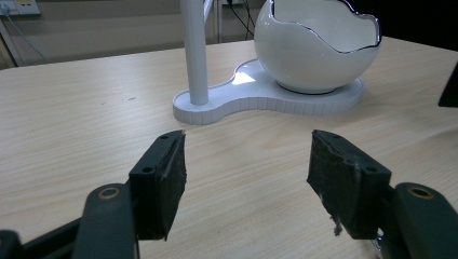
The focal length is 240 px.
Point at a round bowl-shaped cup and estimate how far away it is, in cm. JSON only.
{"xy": [317, 40], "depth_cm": 20.8}
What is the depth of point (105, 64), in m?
0.395
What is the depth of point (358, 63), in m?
0.224
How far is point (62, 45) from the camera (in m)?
1.280
